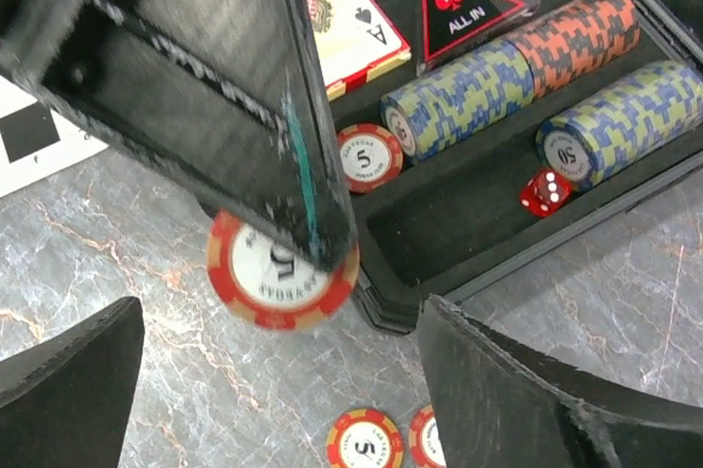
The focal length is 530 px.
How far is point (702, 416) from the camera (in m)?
0.068
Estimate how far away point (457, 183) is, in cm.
27.8
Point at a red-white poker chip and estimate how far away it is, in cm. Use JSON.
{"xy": [369, 144], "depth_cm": 27.9}
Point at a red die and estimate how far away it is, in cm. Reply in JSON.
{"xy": [548, 189], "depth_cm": 26.0}
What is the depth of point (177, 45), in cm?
11.5
